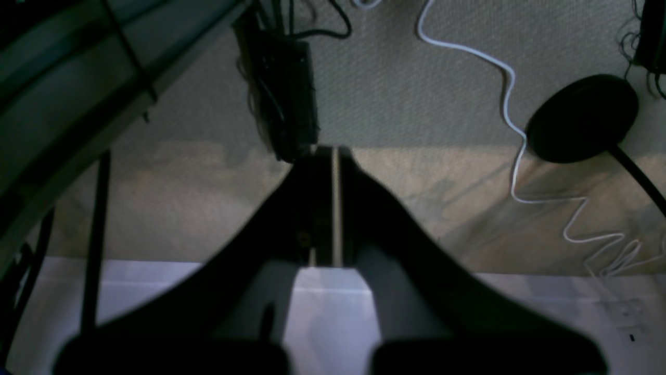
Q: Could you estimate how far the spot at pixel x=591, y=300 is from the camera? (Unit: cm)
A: 85.2 centimeters.
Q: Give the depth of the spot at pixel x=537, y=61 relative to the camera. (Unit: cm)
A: 44.4 centimeters.
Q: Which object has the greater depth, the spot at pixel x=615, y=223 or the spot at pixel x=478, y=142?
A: The spot at pixel x=615, y=223.
